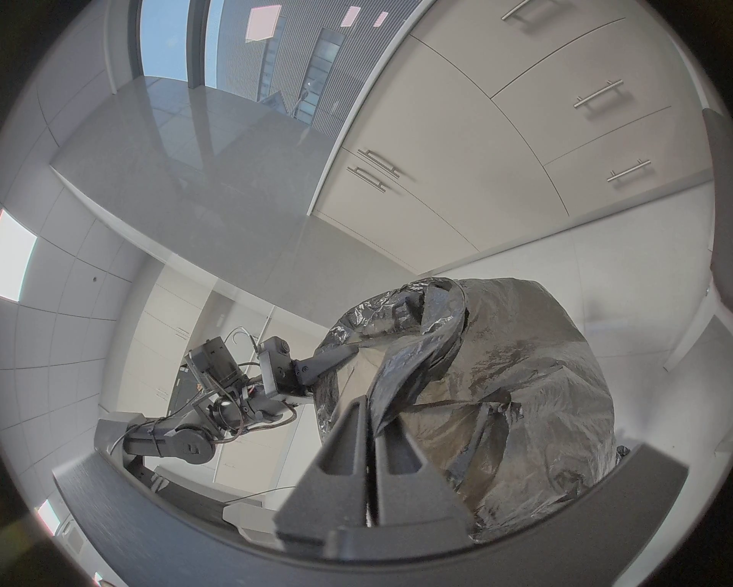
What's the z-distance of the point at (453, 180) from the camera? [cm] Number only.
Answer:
52.0
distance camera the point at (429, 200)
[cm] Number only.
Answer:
62.5
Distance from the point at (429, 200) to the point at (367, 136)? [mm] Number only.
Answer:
293
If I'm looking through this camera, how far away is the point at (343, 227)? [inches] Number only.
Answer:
36.7
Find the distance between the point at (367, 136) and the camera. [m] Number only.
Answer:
0.474
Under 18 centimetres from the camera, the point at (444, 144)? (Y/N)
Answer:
N
